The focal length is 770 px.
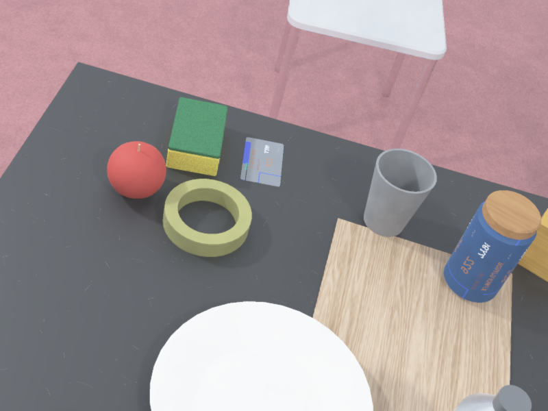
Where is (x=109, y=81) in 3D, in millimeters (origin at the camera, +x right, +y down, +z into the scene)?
(-236, -177, 1110)

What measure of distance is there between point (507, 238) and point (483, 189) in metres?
0.250

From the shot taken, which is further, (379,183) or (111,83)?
(111,83)

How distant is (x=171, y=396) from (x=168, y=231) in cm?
22.6

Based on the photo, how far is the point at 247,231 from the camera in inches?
37.41

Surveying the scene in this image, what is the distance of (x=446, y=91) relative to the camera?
275.3 centimetres

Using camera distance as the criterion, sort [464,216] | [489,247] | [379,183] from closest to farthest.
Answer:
[489,247], [379,183], [464,216]

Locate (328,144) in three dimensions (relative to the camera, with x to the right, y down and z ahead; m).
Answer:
(0.078, -0.088, 1.113)

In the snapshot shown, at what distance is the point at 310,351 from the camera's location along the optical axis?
850 mm

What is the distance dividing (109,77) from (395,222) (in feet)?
1.519

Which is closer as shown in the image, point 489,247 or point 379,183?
point 489,247

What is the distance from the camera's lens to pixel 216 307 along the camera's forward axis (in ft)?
2.787

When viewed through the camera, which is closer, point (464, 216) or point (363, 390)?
point (363, 390)

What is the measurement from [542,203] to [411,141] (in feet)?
4.659

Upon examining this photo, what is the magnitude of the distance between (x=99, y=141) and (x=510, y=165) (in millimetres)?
1821

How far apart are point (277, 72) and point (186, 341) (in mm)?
1907

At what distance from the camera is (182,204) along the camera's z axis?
3.183ft

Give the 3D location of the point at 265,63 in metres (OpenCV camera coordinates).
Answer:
(-0.029, -0.487, 2.651)

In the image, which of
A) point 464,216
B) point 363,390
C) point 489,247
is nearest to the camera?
point 363,390

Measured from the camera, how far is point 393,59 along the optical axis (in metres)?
2.823

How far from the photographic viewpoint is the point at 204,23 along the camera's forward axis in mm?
2738

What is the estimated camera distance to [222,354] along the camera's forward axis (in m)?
0.833

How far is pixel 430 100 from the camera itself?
2.697m
